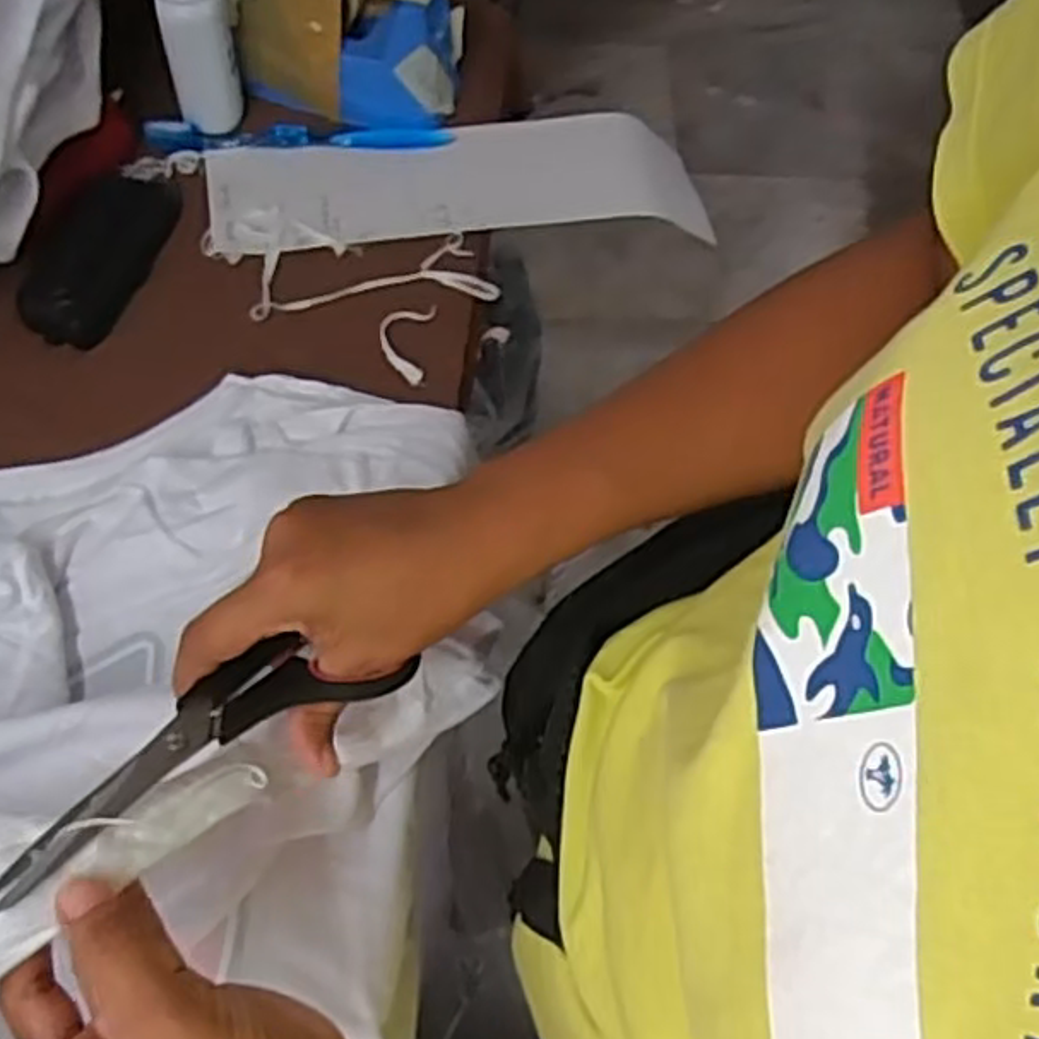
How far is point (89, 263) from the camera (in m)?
0.562
